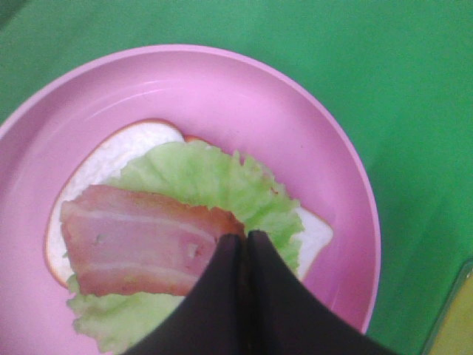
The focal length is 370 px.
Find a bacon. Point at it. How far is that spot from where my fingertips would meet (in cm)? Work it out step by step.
Where the fingertips would meet: pixel (237, 260), depth ~ 12.0 cm
Bacon: pixel (134, 242), depth ~ 16.8 cm
Ahead = object depth - fingertip depth = 16.8 - 12.0 = 4.8 cm
Right of the fingertips ~ -4.7 cm
Down from the fingertips ~ 0.4 cm
Straight-line distance = sqrt(ahead**2 + right**2 + down**2) = sqrt(4.8**2 + (-4.7)**2 + 0.4**2) = 6.7 cm
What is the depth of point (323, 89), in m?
0.238
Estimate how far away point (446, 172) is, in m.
0.259
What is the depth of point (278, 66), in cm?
23.1
